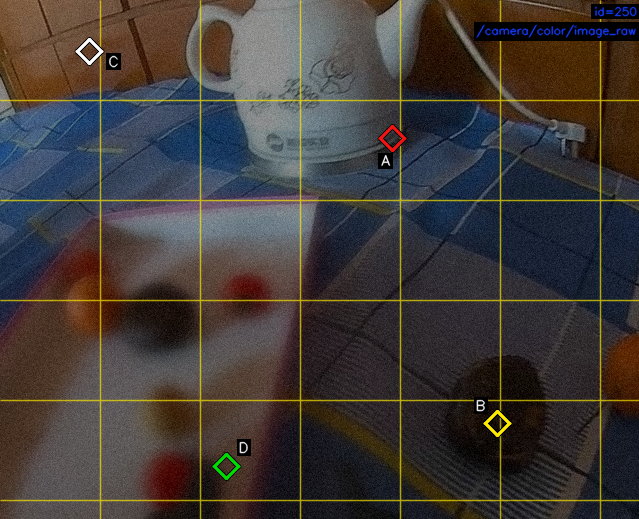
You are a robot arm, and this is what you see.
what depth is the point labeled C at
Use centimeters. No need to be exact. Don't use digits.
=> Eighty-six centimetres.
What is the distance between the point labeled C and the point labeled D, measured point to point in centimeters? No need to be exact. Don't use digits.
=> One hundred centimetres.
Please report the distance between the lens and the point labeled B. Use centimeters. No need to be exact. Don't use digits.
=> Seventeen centimetres.
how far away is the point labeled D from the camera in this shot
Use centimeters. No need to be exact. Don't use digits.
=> Nineteen centimetres.
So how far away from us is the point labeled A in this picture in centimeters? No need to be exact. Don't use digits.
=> Forty-one centimetres.
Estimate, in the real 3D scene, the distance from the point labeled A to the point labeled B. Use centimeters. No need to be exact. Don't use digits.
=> Twenty-nine centimetres.
